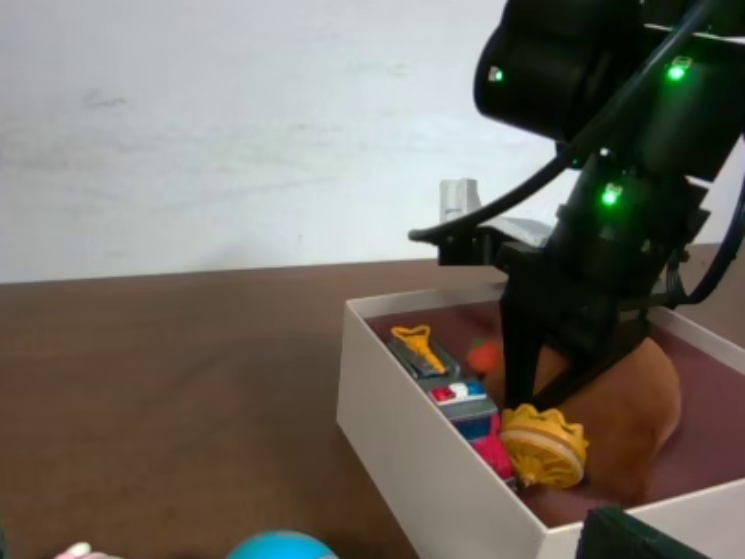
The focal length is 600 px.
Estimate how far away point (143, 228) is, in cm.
59.4
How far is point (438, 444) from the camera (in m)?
0.279
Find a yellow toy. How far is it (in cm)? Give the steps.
Position in the image: (544, 440)
Opposite edges: (501, 442), (585, 448)
Apparent span = sqrt((585 - 501)^2 + (448 - 442)^2) = 84 px
Physical span ≈ 4.5 cm
Distance from the camera = focal length * physical span / apparent span = 600 * 4.5 / 84 = 32.1 cm
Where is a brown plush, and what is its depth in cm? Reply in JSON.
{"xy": [625, 409], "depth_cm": 32.8}
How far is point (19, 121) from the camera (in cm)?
52.5
